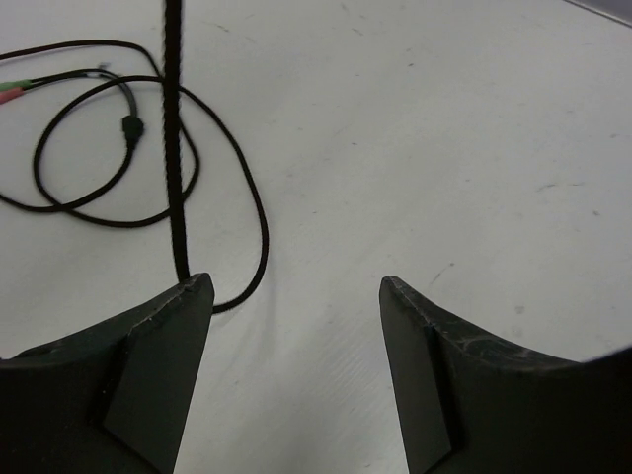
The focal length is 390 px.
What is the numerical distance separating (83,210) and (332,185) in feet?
0.600

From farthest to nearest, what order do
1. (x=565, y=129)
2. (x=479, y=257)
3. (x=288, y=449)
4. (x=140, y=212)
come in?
(x=565, y=129) → (x=140, y=212) → (x=479, y=257) → (x=288, y=449)

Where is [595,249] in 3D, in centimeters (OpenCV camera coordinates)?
(19.3, 0.6, 25.7)

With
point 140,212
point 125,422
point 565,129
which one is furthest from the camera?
point 565,129

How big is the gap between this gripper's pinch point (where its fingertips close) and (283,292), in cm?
10.0

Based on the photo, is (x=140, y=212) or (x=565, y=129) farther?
(x=565, y=129)

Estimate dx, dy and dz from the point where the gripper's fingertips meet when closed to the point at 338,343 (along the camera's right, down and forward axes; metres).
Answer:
(0.023, 0.044, 0.082)

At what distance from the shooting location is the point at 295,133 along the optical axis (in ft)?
1.029

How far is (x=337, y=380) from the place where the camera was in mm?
220

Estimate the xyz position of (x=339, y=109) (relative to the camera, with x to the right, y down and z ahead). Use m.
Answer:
(0.026, -0.111, 0.327)

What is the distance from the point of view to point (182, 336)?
117 mm

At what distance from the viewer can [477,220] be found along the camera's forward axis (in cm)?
27.0

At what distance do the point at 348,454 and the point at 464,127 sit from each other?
0.839 ft

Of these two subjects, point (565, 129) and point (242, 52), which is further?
point (242, 52)

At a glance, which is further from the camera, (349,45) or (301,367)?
(349,45)

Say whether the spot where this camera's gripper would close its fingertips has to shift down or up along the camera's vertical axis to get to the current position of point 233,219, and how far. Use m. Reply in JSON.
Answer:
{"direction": "up", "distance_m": 0.032}

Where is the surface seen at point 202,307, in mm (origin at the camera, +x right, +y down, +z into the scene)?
(-38, 24, 139)

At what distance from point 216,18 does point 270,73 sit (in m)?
0.106

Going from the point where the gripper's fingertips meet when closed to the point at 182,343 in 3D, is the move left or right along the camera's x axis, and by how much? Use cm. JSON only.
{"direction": "left", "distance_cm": 3.3}

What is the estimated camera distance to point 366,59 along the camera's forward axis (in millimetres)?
357

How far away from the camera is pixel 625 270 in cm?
25.0

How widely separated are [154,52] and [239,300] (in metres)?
0.272

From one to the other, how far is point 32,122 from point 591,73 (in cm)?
49.0

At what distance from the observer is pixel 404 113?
32.3 centimetres

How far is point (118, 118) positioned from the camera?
12.86 inches

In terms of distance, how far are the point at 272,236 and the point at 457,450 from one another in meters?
0.206

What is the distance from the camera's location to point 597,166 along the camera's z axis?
291mm
